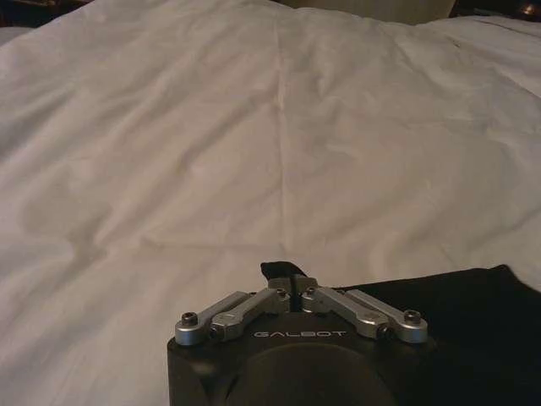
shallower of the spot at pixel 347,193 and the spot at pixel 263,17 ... the spot at pixel 347,193
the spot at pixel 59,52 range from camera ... 543 mm
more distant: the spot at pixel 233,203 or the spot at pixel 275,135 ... the spot at pixel 275,135
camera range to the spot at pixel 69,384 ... 198 mm
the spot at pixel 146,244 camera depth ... 290 mm
